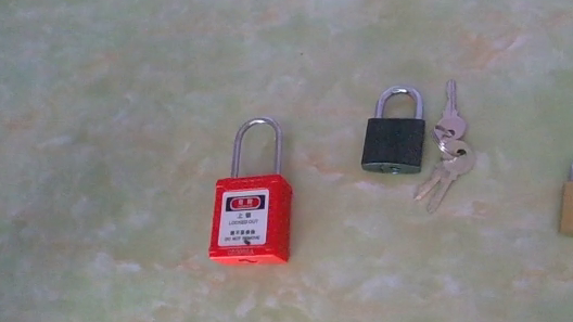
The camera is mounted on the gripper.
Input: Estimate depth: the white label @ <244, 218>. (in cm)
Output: 22.3
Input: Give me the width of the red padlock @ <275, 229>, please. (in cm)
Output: 4.2
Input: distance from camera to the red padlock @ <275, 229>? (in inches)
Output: 8.6
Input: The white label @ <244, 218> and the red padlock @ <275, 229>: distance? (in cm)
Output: 1.8
